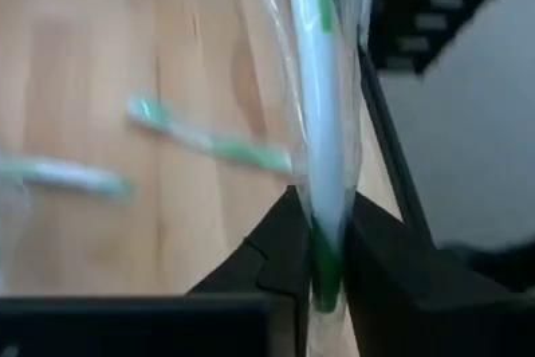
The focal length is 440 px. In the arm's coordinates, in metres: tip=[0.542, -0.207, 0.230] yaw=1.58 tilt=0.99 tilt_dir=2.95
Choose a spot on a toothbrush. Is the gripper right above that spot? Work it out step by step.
Toothbrush: pixel (321, 164)
Where the gripper would land: (324, 205)
Gap right in the picture ≈ -0.008 m
Gap up in the picture ≈ -0.002 m
Picture right, in the arm's axes = (cos(yaw), sin(yaw)) = (cos(1.58), sin(1.58)) = (-0.009, 1.000)
Picture up, in the arm's axes = (-sin(yaw), cos(yaw)) = (-1.000, -0.009)
Move = gap right * picture right + gap up * picture up = -0.008 * (-0.009, 1.000) + (-0.002) * (-1.000, -0.009) = (0.002, -0.008) m
Target = tip + move = (0.542, -0.207) + (0.002, -0.008) = (0.544, -0.215) m
Distance to move = sqrt(0.002^2 + (-0.008)^2) = 0.008 m
Lined up (within 0.02 m)? 0.008 < 0.02, so yes
